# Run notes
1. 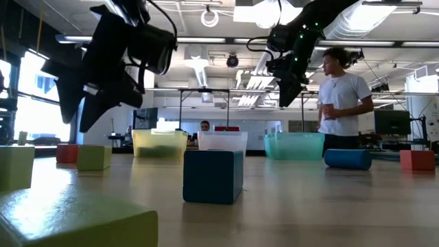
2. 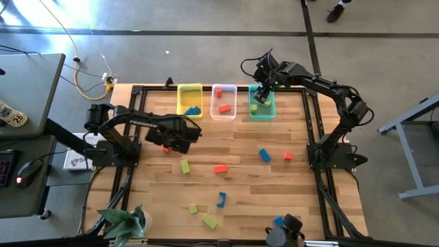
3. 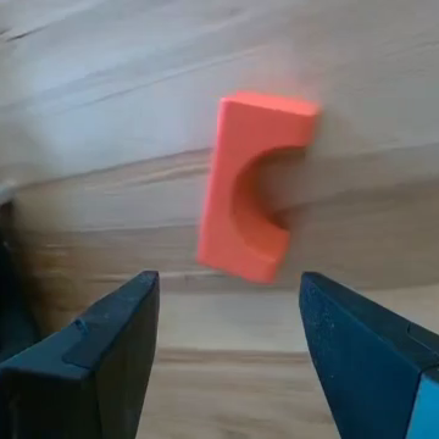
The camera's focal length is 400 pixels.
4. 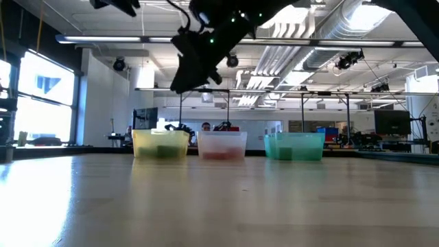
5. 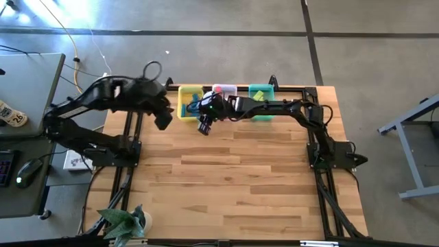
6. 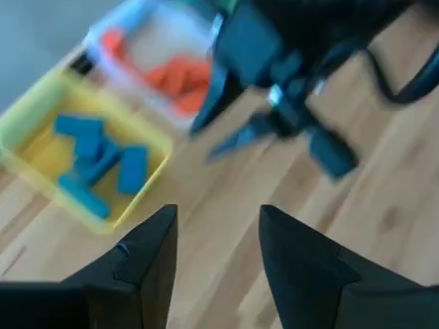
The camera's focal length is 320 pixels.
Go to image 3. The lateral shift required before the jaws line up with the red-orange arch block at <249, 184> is 0.9 cm to the right.
